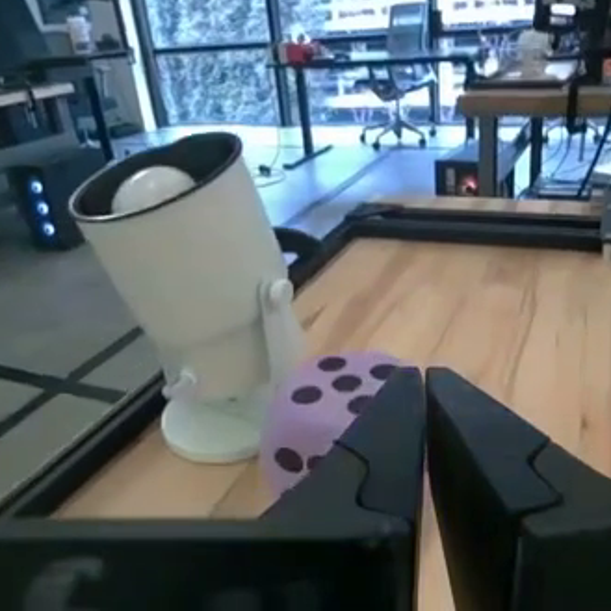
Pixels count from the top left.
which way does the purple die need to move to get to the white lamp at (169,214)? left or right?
left
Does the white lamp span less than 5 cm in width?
nope
